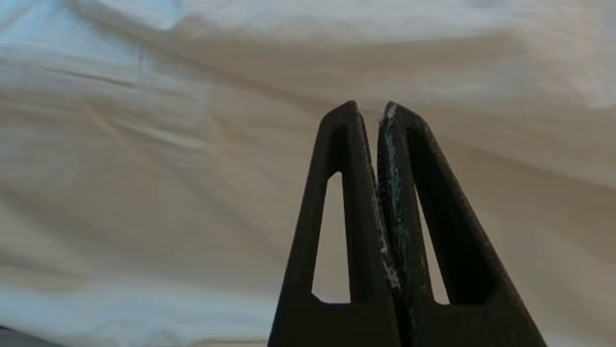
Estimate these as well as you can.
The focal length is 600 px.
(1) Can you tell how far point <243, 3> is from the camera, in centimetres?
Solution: about 31.8 cm
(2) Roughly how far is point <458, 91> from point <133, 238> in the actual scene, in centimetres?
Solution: about 28.2 cm
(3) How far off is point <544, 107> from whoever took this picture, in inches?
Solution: about 11.5 in
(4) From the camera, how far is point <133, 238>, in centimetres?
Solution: about 46.7 cm
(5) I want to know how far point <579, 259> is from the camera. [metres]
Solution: about 0.382 m
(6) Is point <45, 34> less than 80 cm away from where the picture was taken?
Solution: yep
